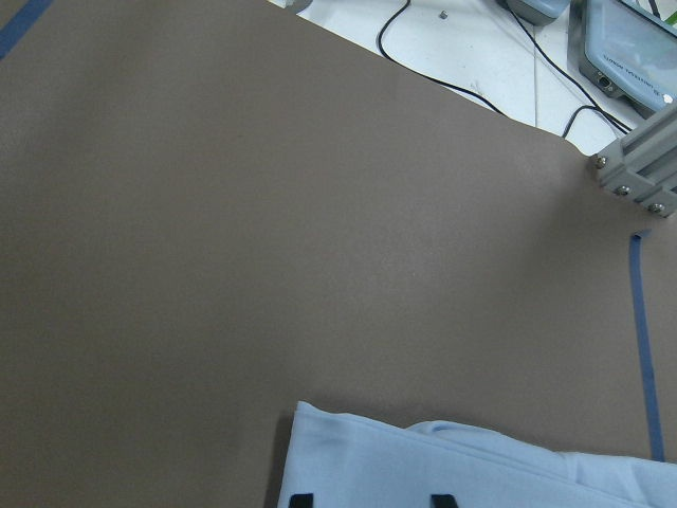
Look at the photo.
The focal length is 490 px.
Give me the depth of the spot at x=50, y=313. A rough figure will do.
19 centimetres
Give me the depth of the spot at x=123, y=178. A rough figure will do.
23 centimetres
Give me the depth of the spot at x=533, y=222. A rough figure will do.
32 centimetres
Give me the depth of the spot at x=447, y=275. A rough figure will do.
28 centimetres
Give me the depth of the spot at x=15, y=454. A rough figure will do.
17 centimetres
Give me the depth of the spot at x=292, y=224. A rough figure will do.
25 centimetres
